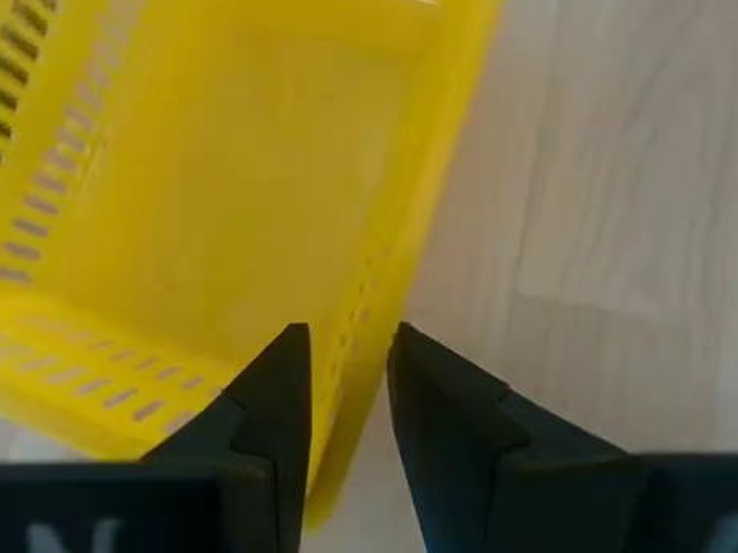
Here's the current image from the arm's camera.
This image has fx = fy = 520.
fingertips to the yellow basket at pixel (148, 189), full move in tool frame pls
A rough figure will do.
left: 6 cm / up: 2 cm / forward: 7 cm
